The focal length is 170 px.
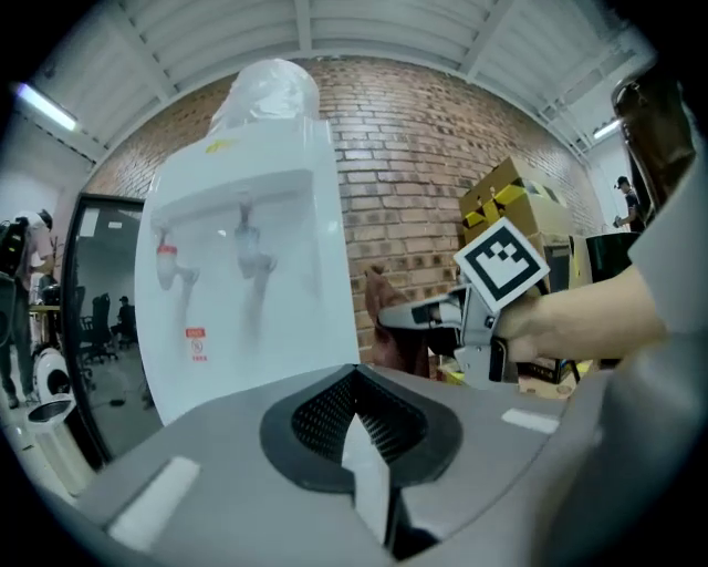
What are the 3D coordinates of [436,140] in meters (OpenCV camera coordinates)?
(0.436, -0.741, 0.654)

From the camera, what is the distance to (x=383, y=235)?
0.594 m

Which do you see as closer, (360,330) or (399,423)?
(399,423)

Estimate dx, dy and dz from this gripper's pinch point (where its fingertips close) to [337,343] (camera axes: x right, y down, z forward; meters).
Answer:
(-0.022, 0.006, 0.046)

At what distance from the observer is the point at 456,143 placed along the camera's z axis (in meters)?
0.665

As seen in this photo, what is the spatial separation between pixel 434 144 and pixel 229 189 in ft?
3.116

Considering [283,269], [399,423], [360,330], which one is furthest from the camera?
[360,330]

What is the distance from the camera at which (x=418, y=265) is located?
59.8 centimetres

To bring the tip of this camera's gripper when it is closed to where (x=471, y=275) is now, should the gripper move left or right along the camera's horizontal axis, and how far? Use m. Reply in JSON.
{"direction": "right", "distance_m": 0.099}

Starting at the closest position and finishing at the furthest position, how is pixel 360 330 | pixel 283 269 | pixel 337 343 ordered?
pixel 337 343 → pixel 283 269 → pixel 360 330

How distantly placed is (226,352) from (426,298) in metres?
0.606

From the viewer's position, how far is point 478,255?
130mm

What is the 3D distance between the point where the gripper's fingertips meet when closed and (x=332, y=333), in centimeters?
5.4

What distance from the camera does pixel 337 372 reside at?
0.093 m

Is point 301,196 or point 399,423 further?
point 301,196

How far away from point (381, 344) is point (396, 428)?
0.483ft

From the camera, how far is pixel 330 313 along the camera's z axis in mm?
157

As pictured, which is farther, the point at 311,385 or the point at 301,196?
the point at 301,196

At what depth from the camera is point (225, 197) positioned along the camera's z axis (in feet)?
0.546

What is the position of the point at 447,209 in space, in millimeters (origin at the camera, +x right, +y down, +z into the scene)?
(408, -313, 626)

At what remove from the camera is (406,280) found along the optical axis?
0.590m

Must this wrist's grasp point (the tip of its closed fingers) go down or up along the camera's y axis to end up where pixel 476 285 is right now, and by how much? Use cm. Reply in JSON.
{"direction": "up", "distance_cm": 5.1}

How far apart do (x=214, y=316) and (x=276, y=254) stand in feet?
0.362

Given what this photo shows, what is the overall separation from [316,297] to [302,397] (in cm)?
12.4

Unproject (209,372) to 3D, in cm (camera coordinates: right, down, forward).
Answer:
(-18.2, 11.5, 15.8)

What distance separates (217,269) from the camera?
17.3cm

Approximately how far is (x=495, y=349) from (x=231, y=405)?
203 mm
